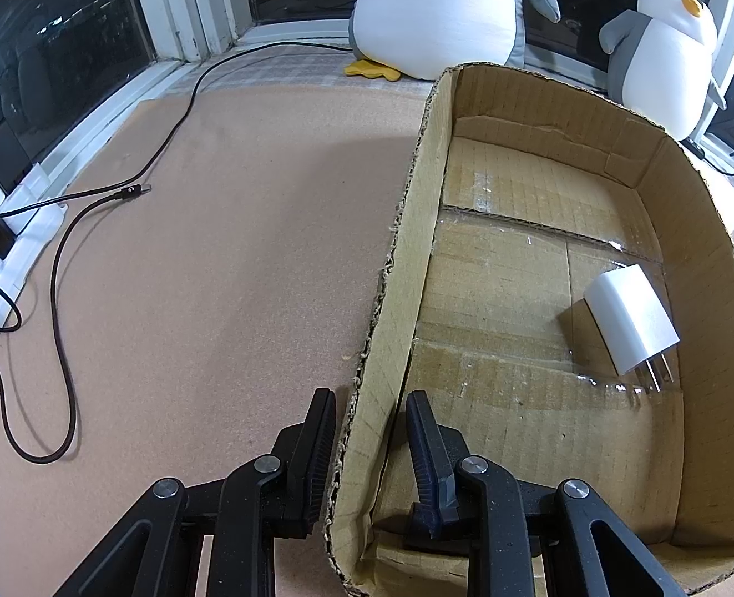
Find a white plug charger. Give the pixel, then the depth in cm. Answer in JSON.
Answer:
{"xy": [630, 319], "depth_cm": 12.0}

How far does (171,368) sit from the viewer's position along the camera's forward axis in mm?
145

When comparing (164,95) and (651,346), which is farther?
(164,95)

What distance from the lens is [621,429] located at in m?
0.12

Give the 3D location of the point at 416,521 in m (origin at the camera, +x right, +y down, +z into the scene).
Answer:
(0.018, 0.081, 0.104)

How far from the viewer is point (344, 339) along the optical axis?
15.0 centimetres

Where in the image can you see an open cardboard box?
(702,241)

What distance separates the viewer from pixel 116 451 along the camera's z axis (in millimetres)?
122

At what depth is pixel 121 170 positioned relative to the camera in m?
0.23

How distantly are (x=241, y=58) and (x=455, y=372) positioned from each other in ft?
1.54

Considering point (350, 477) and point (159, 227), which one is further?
point (159, 227)

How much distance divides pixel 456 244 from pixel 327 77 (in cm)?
25.0

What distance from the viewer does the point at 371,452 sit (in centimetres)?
9.2

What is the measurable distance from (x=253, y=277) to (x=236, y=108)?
0.20 metres

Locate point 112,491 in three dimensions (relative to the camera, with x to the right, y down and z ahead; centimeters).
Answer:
(-12.5, 9.3, 11.1)

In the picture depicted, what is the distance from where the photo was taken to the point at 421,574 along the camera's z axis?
0.10 metres

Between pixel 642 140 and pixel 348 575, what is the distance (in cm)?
28.4

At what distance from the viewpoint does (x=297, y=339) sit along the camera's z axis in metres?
0.15

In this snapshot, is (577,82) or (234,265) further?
(577,82)
